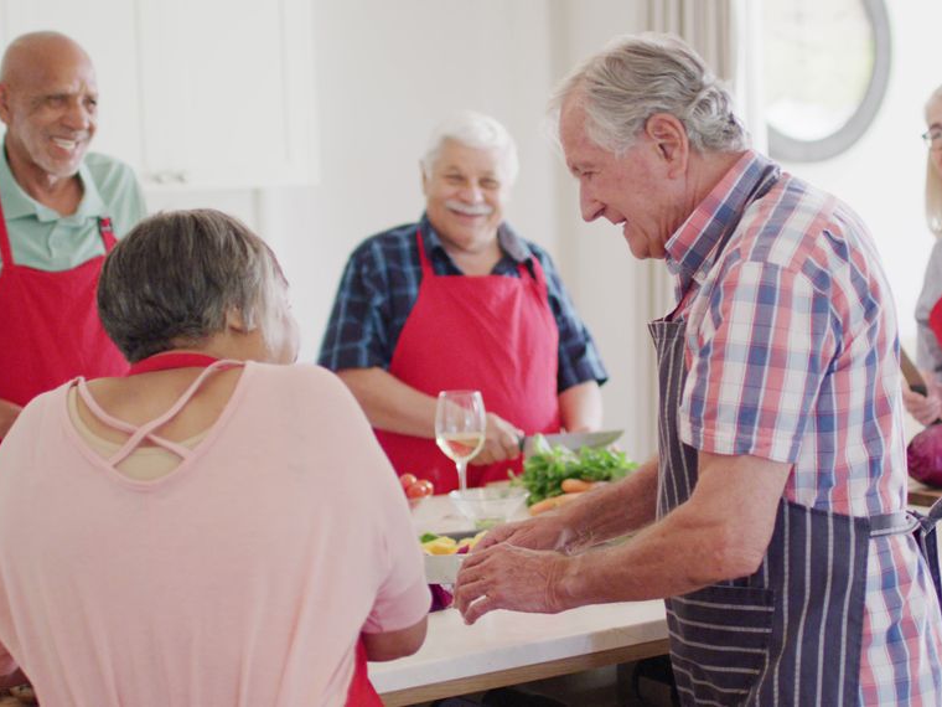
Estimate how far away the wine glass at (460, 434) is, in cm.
255.5
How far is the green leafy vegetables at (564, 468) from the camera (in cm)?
274.0
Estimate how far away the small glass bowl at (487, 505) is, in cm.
237.1
